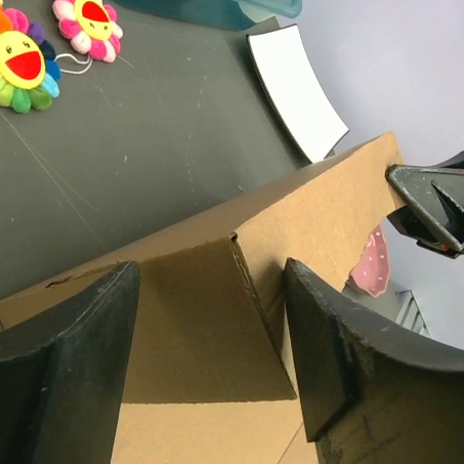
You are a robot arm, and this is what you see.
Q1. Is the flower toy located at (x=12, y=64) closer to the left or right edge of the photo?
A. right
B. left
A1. B.

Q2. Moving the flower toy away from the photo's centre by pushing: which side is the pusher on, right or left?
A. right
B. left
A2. A.

